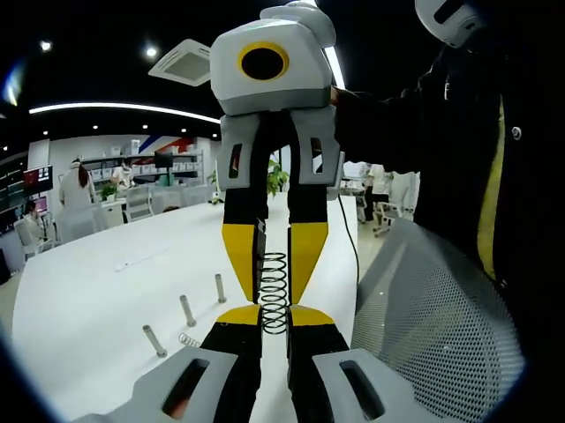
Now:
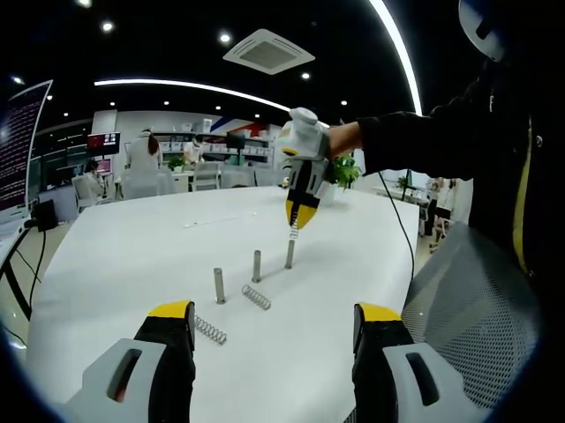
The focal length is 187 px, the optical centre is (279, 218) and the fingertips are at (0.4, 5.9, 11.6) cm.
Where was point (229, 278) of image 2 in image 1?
[165, 327]
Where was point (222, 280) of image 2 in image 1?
[154, 336]
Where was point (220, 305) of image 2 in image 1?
[162, 358]
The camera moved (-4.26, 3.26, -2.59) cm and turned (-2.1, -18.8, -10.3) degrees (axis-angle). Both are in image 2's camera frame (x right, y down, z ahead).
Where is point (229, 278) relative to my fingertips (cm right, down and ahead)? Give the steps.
Match in image 1: (165, 327)
Lens distortion: too large to triangulate
Depth by eye ≈ 31.7 cm
Right of the camera ≈ -9.0 cm
Down from the camera ≈ 10.7 cm
From the fingertips = (right, down, depth) - fingertips = (-9.0, 10.7, 31.7) - (0.4, 5.9, 11.6) = (-9.4, 4.8, 20.1) cm
Between the fingers? no
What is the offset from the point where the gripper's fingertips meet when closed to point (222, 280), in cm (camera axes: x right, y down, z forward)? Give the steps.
Match in image 1: (154, 336)
Lens distortion: too large to triangulate
Depth by eye ≈ 24.2 cm
Right of the camera ≈ -8.0 cm
Down from the camera ≈ 8.6 cm
From the fingertips = (right, down, depth) - fingertips = (-8.0, 8.6, 24.2) - (0.4, 5.9, 11.6) = (-8.4, 2.7, 12.6) cm
Between the fingers? no
